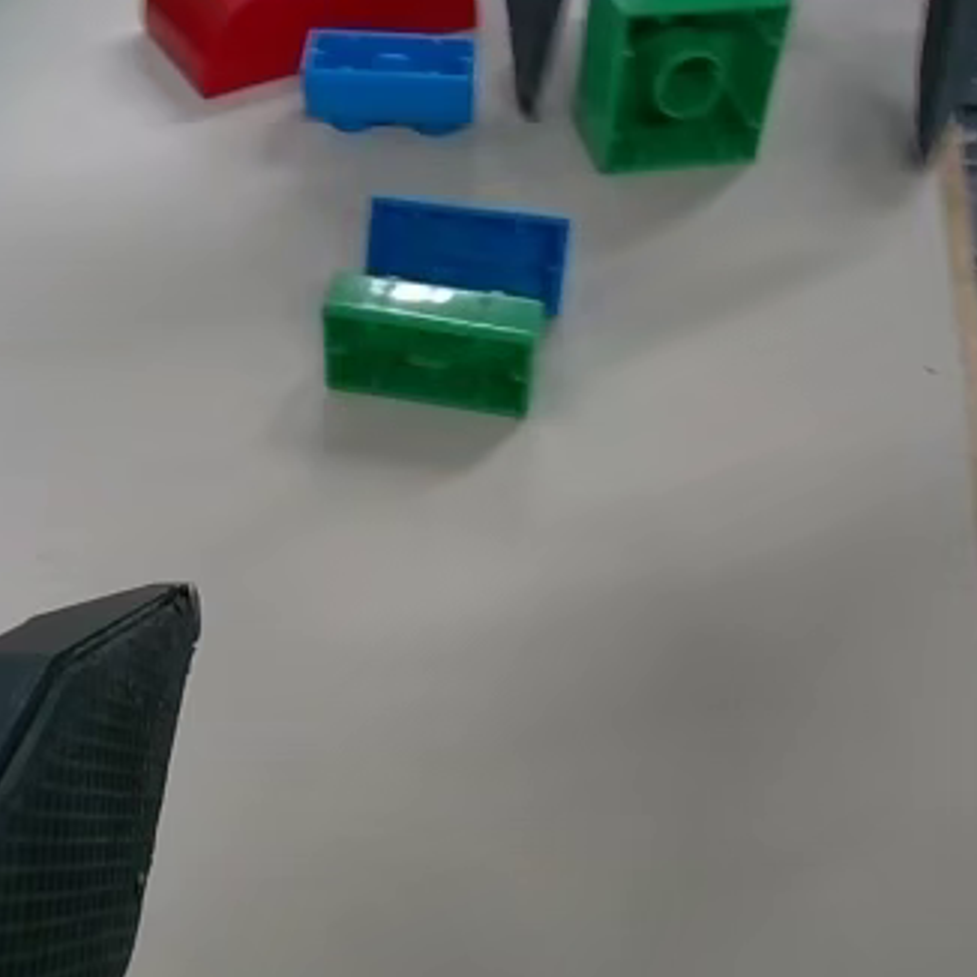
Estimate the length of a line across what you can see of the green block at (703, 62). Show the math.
True size ~ 3.5 cm
Edge pixels: (582, 62), (777, 62)
Size in pixels = 777 - 582 = 195 px
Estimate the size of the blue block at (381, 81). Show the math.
True size ~ 3.1 cm
Edge pixels: (303, 78), (471, 85)
Size in pixels = sqrt((471 - 303)**2 + (85 - 78)**2) = 168 px
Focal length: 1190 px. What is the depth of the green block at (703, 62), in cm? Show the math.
Distance = focal length * true size / size in pixels = 1190 * 3.5 / 195 = 21.4 cm
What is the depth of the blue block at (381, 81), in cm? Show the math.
Distance = focal length * true size / size in pixels = 1190 * 3.1 / 168 = 22.0 cm
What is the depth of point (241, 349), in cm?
18.6
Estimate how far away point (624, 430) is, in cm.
17.7
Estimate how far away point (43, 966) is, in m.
0.069
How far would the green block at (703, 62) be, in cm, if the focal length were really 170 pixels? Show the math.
Distance = focal length * true size / size in pixels = 170 * 3.5 / 195 = 3.1 cm
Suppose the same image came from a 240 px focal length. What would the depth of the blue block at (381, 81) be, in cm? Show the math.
Distance = focal length * true size / size in pixels = 240 * 3.1 / 168 = 4.4 cm
